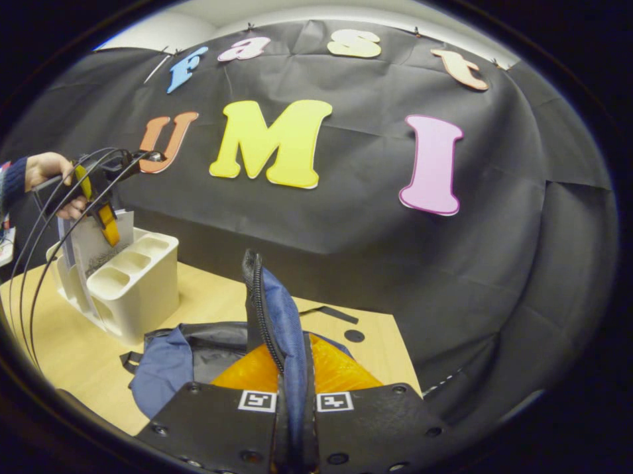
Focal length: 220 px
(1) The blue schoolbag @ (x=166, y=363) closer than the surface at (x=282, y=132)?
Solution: Yes
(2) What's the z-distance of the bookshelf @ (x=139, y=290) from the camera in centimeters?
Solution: Depth: 27.1 centimetres.
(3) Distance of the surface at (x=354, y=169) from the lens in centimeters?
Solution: 52.1 centimetres from the camera.
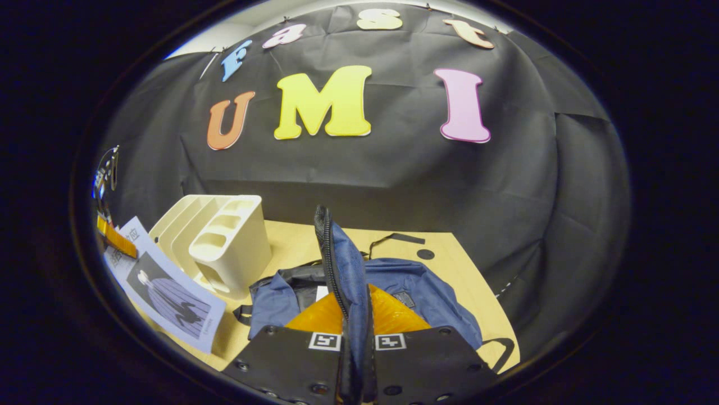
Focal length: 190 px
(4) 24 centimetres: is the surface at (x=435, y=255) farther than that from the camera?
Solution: Yes
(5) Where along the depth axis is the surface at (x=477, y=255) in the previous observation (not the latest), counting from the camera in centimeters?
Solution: Maybe 47.8 centimetres.
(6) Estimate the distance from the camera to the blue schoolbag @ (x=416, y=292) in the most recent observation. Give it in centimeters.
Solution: Approximately 30.3 centimetres.
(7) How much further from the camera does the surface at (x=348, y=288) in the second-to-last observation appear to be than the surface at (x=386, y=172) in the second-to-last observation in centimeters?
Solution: By about 9.0 centimetres.
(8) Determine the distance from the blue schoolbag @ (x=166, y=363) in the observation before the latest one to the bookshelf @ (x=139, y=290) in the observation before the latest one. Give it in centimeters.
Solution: Estimated: 15.3 centimetres.
